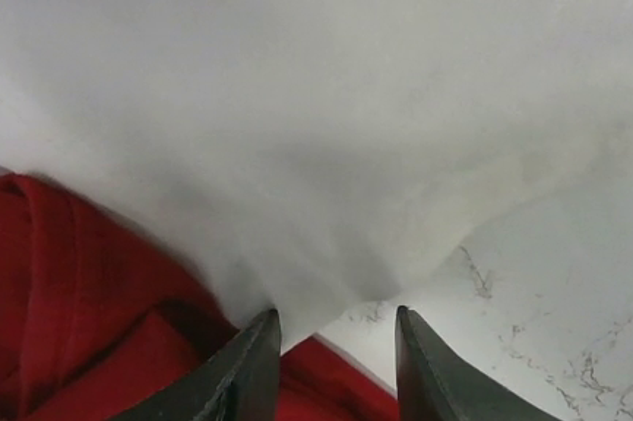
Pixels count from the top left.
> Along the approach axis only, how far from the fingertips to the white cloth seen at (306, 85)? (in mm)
approx. 19 mm
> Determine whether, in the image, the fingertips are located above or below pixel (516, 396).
above
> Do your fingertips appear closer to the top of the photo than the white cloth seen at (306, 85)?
no
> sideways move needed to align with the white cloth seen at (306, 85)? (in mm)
left 6 mm
